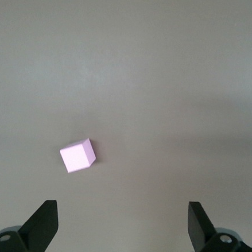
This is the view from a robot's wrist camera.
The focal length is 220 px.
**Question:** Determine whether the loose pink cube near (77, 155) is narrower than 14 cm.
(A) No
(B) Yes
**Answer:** B

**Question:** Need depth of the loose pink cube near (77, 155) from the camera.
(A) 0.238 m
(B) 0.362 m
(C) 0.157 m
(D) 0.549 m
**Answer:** D

